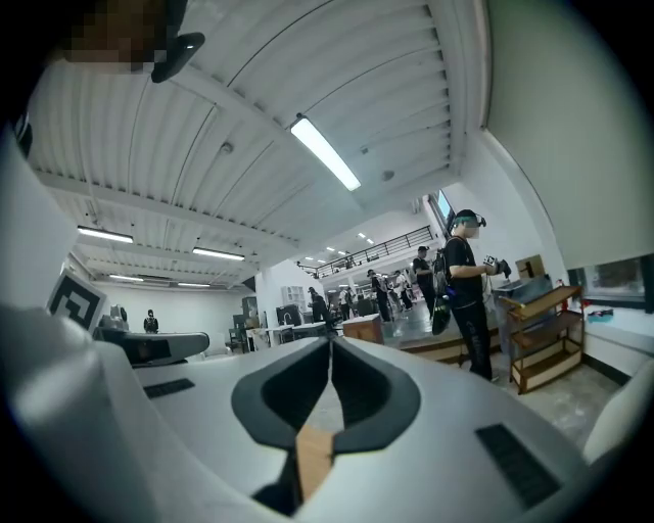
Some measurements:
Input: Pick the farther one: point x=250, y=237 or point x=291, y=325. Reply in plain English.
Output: Point x=291, y=325 is the more distant one.
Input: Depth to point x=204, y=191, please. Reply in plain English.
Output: Point x=204, y=191 sits about 1.69 m away.
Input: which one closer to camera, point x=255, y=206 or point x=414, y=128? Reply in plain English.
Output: Point x=414, y=128 sits closer.
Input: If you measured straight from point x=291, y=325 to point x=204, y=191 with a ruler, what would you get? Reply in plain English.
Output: Just about 3.41 m.
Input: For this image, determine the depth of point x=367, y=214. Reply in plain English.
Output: Depth: 2.92 m.
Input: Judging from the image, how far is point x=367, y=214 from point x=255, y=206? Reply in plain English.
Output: I get 2.04 m.
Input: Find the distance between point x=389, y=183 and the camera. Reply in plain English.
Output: The camera is 2.42 m from point x=389, y=183.
